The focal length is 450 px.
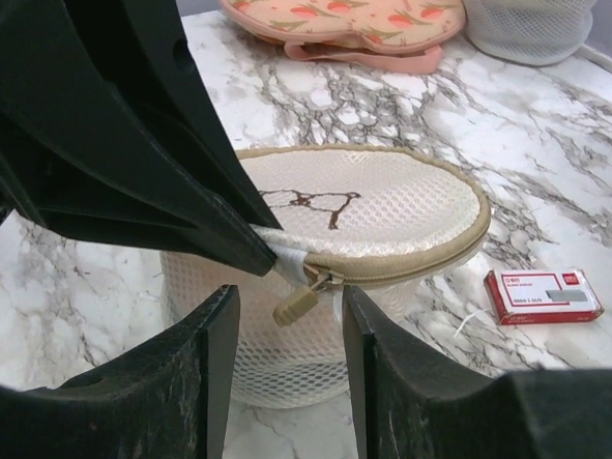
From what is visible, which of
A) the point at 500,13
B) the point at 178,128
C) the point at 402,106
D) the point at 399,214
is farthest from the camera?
the point at 500,13

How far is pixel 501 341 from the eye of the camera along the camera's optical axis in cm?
30.4

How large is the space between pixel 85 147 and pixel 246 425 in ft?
0.692

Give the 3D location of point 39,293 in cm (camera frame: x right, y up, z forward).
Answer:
(-18.9, -4.6, 31.7)

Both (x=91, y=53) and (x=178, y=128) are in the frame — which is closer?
(x=91, y=53)

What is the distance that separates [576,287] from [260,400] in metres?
0.235

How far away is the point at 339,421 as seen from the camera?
0.266 metres

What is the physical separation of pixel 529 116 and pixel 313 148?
1.035 ft

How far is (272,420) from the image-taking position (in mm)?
265

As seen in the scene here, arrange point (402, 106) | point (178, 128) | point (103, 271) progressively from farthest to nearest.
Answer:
point (402, 106)
point (103, 271)
point (178, 128)

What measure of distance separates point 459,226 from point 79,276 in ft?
0.895

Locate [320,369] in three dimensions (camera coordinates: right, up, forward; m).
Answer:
(0.008, -0.075, 0.238)

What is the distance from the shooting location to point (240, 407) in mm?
269

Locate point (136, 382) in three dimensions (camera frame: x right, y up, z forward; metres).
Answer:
(-0.027, -0.024, 0.070)

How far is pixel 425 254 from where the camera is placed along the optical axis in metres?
0.167

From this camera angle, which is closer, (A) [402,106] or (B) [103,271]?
(B) [103,271]

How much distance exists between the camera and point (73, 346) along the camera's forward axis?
11.48 inches

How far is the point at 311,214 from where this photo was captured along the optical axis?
0.203 m

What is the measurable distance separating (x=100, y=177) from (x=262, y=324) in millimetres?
119

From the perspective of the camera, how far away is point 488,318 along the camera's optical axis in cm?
31.5

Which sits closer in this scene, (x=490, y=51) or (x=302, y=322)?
(x=302, y=322)

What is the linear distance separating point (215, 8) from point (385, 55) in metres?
0.273

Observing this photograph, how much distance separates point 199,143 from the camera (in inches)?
5.25
